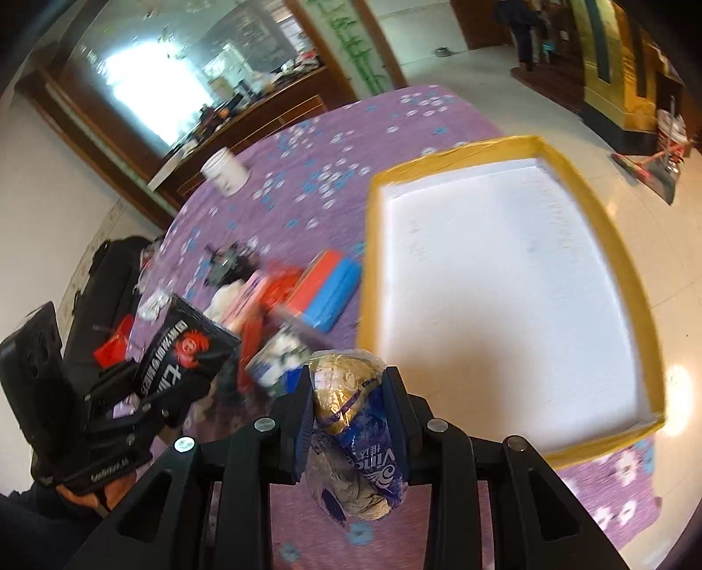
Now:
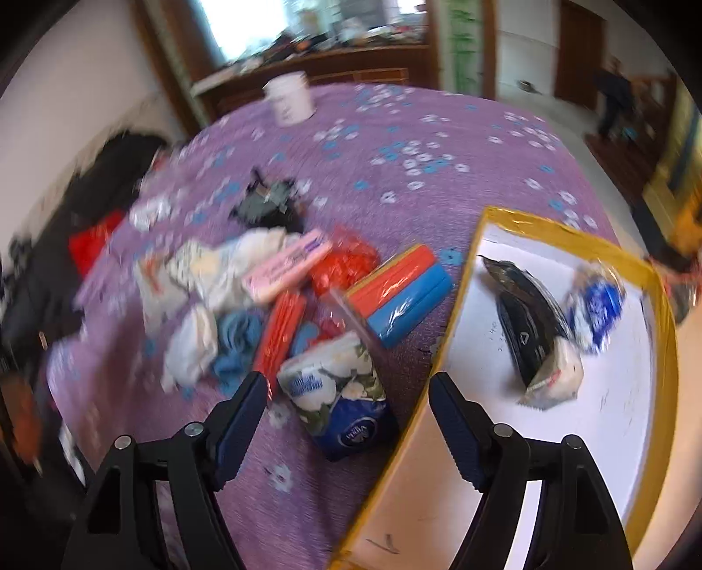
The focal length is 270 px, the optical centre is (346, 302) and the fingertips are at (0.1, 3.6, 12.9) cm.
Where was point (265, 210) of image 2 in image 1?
[225, 272]
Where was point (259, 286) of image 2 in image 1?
[229, 323]
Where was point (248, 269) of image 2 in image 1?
[222, 316]
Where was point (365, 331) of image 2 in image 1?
[302, 325]
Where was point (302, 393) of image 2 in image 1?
[260, 375]
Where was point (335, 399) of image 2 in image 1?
[282, 371]
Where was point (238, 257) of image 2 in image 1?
[214, 311]
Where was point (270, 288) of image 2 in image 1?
[236, 322]
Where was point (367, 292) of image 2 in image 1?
[298, 299]
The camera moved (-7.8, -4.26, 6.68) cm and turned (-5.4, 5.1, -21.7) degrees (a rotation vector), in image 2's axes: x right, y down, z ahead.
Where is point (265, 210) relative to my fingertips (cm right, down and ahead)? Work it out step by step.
In image 1: (225, 272)
Lens distortion: too large to triangulate
Estimated depth ≈ 23.6 cm
Right of the camera ≈ -7.7 cm
Down from the camera ≈ -8.7 cm
From the fingertips = (right, down, depth) - fingertips = (-7.7, -8.7, 23.6) - (0.1, 3.6, 12.9) = (-7.8, -12.3, 10.7) cm
Between the fingers? no
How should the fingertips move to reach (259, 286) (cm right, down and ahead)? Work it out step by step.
In image 1: (229, 323)
Lens distortion: too large to triangulate
Estimated depth ≈ 18.7 cm
Right of the camera ≈ -6.2 cm
Down from the camera ≈ -1.2 cm
From the fingertips = (right, down, depth) - fingertips = (-6.2, -1.2, 18.7) - (0.1, 3.6, 12.9) = (-6.3, -4.8, 5.8) cm
Between the fingers? no
